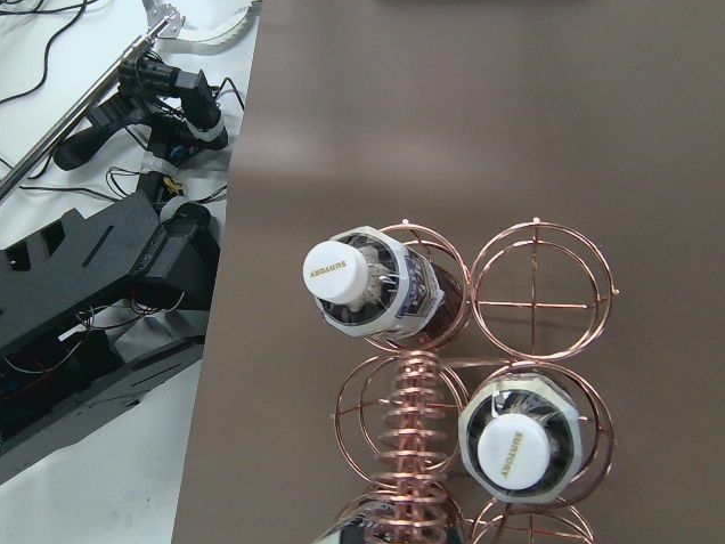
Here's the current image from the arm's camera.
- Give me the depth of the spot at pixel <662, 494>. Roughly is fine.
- 429 millimeters.
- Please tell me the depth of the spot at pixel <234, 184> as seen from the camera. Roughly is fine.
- 520 millimeters.
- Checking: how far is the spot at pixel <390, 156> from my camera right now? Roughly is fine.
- 495 millimeters.
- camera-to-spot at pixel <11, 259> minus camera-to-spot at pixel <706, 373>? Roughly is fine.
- 121 millimeters.
